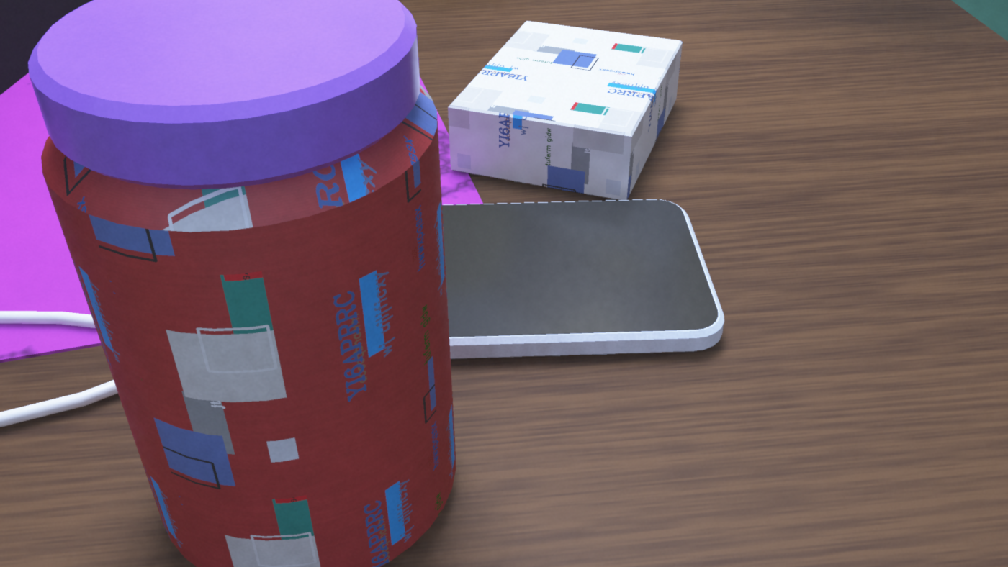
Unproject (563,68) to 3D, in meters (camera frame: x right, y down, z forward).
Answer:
(0.024, -0.086, 0.379)

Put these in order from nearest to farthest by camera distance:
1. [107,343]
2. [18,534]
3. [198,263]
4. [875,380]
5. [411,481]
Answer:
[198,263], [107,343], [411,481], [18,534], [875,380]

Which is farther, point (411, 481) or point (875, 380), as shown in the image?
point (875, 380)

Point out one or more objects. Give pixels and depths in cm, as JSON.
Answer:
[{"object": "box", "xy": [567, 109], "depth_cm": 35.0}]

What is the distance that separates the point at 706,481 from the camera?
244 millimetres

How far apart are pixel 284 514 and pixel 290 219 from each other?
72 mm

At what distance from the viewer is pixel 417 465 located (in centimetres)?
21.0

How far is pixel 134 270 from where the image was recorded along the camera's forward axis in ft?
0.53

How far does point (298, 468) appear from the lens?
189mm

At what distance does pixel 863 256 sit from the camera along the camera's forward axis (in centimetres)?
32.4

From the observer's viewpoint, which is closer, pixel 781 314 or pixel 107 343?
pixel 107 343

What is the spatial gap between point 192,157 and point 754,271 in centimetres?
21.5

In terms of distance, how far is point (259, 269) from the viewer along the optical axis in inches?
6.29

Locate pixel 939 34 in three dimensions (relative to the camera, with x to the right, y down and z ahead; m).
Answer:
(0.221, -0.126, 0.479)

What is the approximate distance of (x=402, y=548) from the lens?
219 millimetres

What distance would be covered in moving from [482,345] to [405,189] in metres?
0.11

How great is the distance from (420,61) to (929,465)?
0.30 m

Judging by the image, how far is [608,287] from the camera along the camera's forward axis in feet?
0.97
